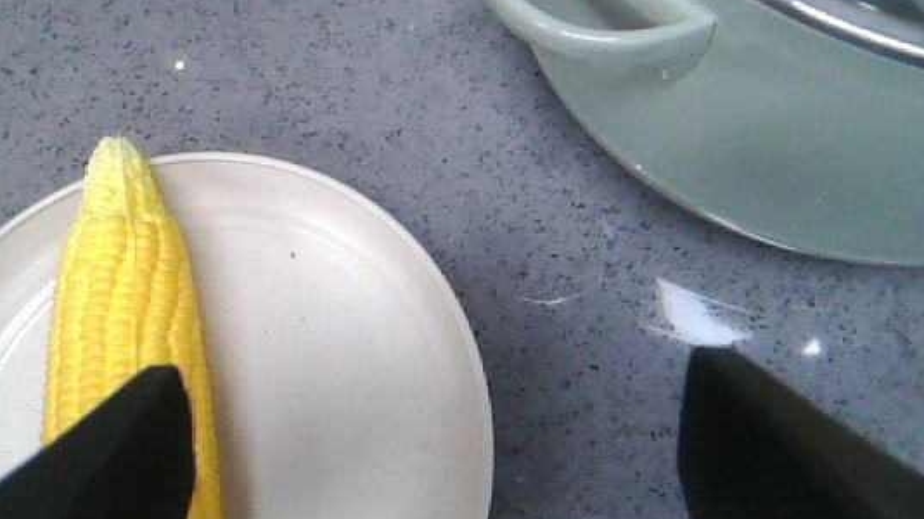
Along the direction of approach, how far does the cream plate at (x=353, y=405) lie ahead of the tips, in inches? Return JSON.
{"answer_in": 5}

How much space is there between your fingertips and the pot at (x=819, y=108), in inches? Return JSON.
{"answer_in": 5}

Operator check: the cream plate at (x=353, y=405) left or right of TCP? Return JSON.
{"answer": "left"}

